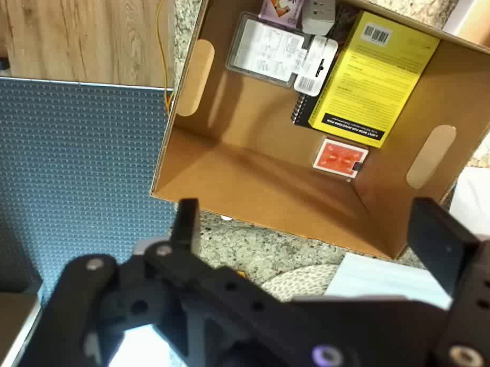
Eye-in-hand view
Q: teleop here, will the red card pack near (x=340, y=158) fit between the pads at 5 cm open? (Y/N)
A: N
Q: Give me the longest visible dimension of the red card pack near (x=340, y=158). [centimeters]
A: 9.3 cm
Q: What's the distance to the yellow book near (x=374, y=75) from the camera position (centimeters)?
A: 66.7 cm
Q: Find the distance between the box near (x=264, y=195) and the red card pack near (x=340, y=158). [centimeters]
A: 22.2 cm
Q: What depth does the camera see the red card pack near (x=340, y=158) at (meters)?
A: 0.770 m
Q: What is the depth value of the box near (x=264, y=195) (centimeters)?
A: 63.3 cm
